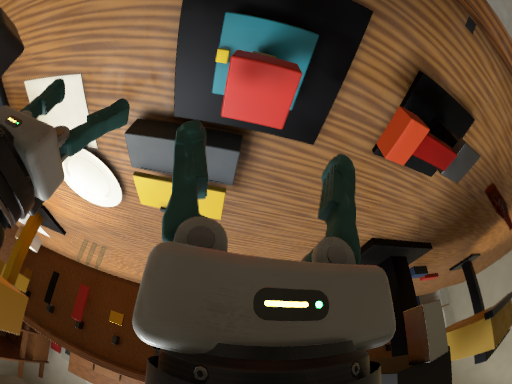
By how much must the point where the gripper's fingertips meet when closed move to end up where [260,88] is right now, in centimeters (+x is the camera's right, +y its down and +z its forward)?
(-0.4, -5.1, 1.9)

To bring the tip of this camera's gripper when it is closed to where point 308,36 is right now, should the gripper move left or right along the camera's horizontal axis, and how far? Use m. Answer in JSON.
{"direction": "right", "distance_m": 0.053}

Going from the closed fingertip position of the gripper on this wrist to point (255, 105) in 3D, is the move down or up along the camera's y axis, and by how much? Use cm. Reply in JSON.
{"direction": "up", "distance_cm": 4.2}

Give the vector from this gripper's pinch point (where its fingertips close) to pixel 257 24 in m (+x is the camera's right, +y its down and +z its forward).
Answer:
(-0.006, -0.163, 0.061)

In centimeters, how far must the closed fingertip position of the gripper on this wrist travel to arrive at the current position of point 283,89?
5.5

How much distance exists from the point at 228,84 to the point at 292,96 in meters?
0.048

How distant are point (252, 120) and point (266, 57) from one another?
5.2 cm

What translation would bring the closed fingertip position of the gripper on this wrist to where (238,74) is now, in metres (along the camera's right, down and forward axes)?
(-0.020, -0.059, 0.012)

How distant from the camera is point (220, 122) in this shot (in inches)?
12.51

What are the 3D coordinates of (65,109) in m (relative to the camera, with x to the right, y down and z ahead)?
(-0.402, -0.174, 0.286)

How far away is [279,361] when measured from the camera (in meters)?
0.031

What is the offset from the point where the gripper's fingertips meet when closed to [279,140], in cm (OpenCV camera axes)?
(3.4, -6.5, 23.6)

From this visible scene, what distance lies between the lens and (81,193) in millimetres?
483

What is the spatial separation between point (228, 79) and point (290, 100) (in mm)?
49

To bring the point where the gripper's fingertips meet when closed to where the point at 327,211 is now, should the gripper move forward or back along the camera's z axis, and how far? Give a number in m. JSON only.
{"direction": "back", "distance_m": 0.021}

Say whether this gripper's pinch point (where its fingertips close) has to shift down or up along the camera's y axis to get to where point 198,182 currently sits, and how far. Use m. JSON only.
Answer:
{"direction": "down", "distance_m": 0.020}

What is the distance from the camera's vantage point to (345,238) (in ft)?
0.267

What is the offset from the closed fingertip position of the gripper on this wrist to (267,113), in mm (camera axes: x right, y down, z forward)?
(1, -37, 35)

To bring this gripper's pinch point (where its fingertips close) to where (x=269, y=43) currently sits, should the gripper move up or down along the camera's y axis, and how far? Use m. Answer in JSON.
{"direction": "up", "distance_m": 0.147}

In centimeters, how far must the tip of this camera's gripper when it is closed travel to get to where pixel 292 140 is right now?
24.9
